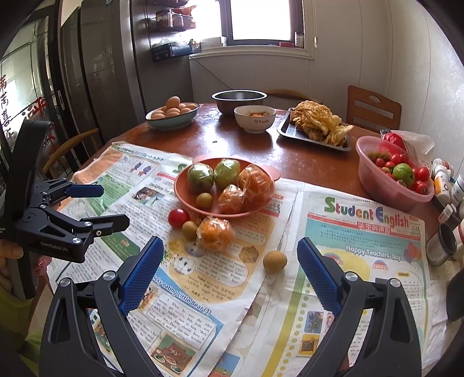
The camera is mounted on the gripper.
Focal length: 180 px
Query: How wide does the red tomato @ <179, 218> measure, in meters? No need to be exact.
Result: Roughly 0.03 m.
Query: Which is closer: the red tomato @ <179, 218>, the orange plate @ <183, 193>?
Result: The red tomato.
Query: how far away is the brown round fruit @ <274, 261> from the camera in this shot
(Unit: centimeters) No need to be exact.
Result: Roughly 17 cm.
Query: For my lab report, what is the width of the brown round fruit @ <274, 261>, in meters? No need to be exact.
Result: Roughly 0.03 m.
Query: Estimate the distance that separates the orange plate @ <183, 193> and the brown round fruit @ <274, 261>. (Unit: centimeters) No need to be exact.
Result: Roughly 17 cm.
